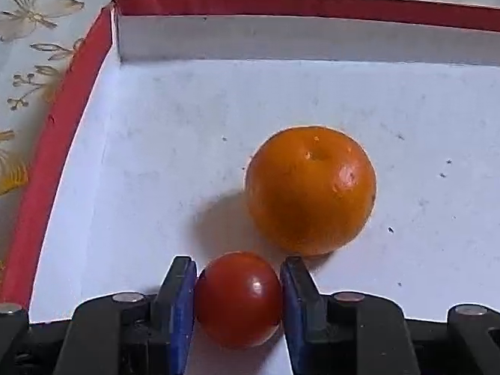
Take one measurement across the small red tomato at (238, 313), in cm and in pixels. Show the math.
Actual size ≈ 2.5 cm
Edge pixels: (238, 251), (238, 349)
Size in the image = 349 - 251 = 98 px
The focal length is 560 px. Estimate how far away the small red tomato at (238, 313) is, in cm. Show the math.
Depth = focal length * actual size / size in the image = 560 * 2.5 / 98 = 14.3 cm
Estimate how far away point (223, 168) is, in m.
0.220
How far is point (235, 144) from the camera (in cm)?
23.1
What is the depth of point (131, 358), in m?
0.097
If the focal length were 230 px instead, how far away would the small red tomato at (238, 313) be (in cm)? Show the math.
Depth = focal length * actual size / size in the image = 230 * 2.5 / 98 = 5.9 cm
